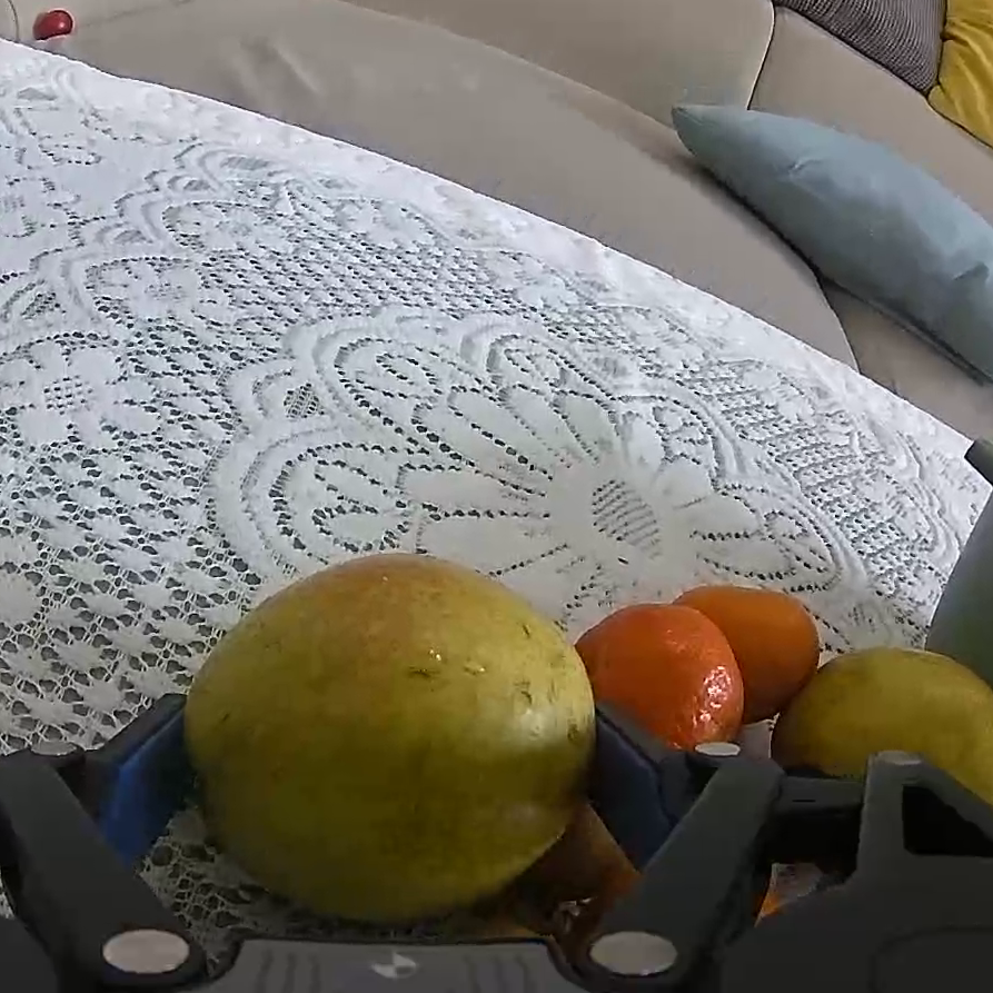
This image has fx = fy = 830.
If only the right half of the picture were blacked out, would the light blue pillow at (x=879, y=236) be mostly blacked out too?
yes
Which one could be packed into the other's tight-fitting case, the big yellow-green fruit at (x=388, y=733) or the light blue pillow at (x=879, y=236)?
the big yellow-green fruit
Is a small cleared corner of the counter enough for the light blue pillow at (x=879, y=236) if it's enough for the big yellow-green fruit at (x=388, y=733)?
no
